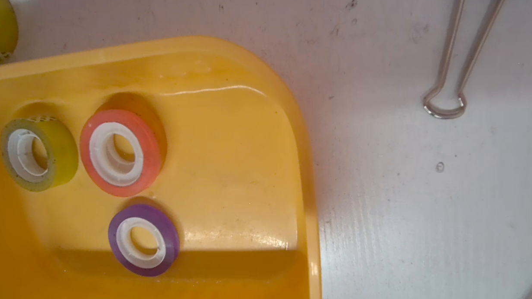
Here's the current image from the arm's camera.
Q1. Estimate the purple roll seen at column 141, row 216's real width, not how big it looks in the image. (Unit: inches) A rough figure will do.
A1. 2 inches.

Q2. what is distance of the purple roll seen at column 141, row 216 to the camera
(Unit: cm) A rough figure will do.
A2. 21 centimetres.

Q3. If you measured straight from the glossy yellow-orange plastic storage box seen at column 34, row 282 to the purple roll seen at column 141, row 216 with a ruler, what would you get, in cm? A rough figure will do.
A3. 11 centimetres.

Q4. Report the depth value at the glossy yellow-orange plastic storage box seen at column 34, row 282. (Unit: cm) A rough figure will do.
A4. 23 centimetres.

